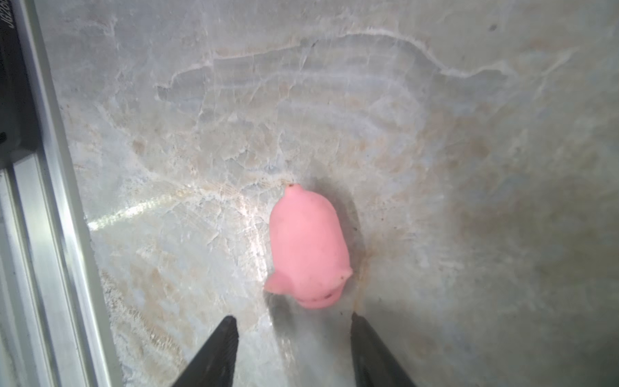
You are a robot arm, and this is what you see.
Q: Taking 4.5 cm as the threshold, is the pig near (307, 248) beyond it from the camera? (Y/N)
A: Y
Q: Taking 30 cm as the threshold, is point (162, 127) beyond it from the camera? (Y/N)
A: N
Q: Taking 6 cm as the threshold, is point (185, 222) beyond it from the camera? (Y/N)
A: Y
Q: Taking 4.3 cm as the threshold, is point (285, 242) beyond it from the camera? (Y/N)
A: Y
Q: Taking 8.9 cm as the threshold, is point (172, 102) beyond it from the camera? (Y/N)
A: Y
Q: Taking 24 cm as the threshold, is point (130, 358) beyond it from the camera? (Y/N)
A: N
